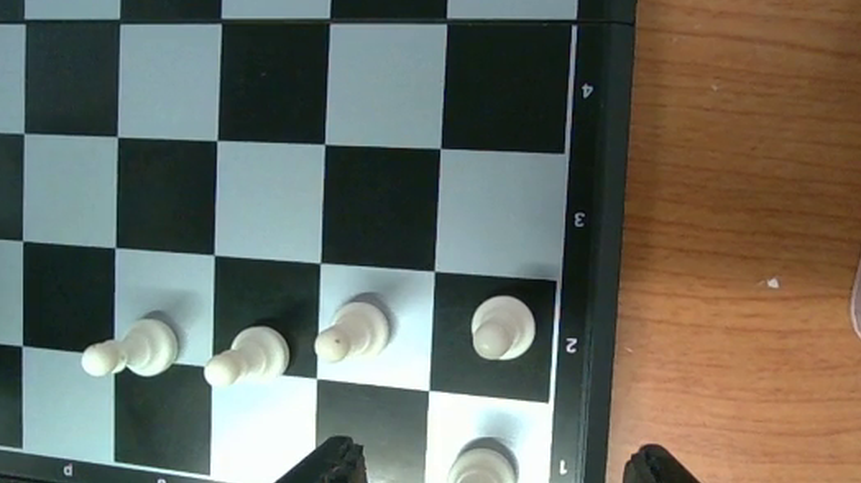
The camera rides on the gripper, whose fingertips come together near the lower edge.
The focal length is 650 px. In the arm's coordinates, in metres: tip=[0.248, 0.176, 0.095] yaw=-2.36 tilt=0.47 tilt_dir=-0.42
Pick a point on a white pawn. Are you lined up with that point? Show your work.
White pawn: pixel (148, 350)
Spot straight below the gripper: (553, 365)
Offset right in the picture ≈ -0.110 m
Offset up in the picture ≈ 0.003 m
Picture right, in the arm's axes = (cos(yaw), sin(yaw)) = (cos(-2.36), sin(-2.36)) = (-0.710, -0.704)
Picture up, in the arm's axes = (-sin(yaw), cos(yaw)) = (0.704, -0.710)
Move = offset right × picture right + offset up × picture up = -0.110 × (-0.710, -0.704) + 0.003 × (0.704, -0.710) = (0.080, 0.075) m
Target = tip + move = (0.248, 0.176) + (0.080, 0.075) = (0.328, 0.251) m
Length of the move = √(0.080² + 0.075²) = 0.110 m
Lined up (within 0.02 m)? 0.110 ≥ 0.02, so no
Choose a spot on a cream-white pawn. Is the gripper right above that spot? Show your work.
Cream-white pawn: pixel (359, 334)
Spot straight below the gripper: (553, 365)
Offset right in the picture ≈ -0.047 m
Offset up in the picture ≈ 0.010 m
Picture right, in the arm's axes = (cos(yaw), sin(yaw)) = (cos(-2.36), sin(-2.36)) = (-0.710, -0.704)
Picture up, in the arm's axes = (-sin(yaw), cos(yaw)) = (0.704, -0.710)
Move = offset right × picture right + offset up × picture up = -0.047 × (-0.710, -0.704) + 0.010 × (0.704, -0.710) = (0.040, 0.026) m
Target = tip + move = (0.248, 0.176) + (0.040, 0.026) = (0.288, 0.202) m
Length of the move = √(0.040² + 0.026²) = 0.048 m
Lined up (within 0.02 m)? 0.048 ≥ 0.02, so no
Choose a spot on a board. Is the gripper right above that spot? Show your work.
Board: pixel (275, 89)
Spot straight below the gripper: (553, 365)
Offset right in the picture ≈ -0.075 m
Offset up in the picture ≈ 0.074 m
Picture right, in the arm's axes = (cos(yaw), sin(yaw)) = (cos(-2.36), sin(-2.36)) = (-0.710, -0.704)
Picture up, in the arm's axes = (-sin(yaw), cos(yaw)) = (0.704, -0.710)
Move = offset right × picture right + offset up × picture up = -0.075 × (-0.710, -0.704) + 0.074 × (0.704, -0.710) = (0.105, 0.000) m
Target = tip + move = (0.248, 0.176) + (0.105, 0.000) = (0.353, 0.176) m
Length of the move = √(0.105² + 0.000²) = 0.105 m
Lined up (within 0.02 m)? 0.105 ≥ 0.02, so no
